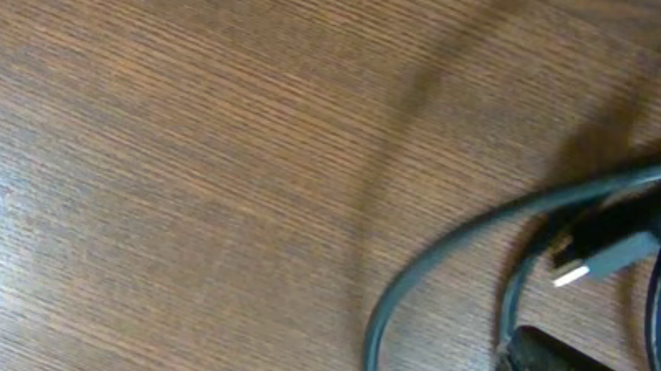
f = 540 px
### Find the depth of point (133, 37).
(A) 7 inches
(B) 4 inches
(A)

### Depth of point (118, 77) from the viewer?
(A) 7 inches
(B) 16 inches
(C) 11 inches
(A)

### Need depth of point (110, 173) from the camera.
(A) 7 inches
(B) 4 inches
(A)

### Given 20 inches, is point (0, 207) nearer the camera than that?
(A) Yes
(B) No
(A)

### How far is it from point (575, 287) over to point (118, 77)?
(A) 1 inch
(B) 7 inches
(C) 2 inches
(D) 4 inches
(B)

### What's the distance to point (575, 287) from the camera position?
(A) 17 inches
(B) 73 inches
(C) 35 inches
(D) 8 inches
(D)

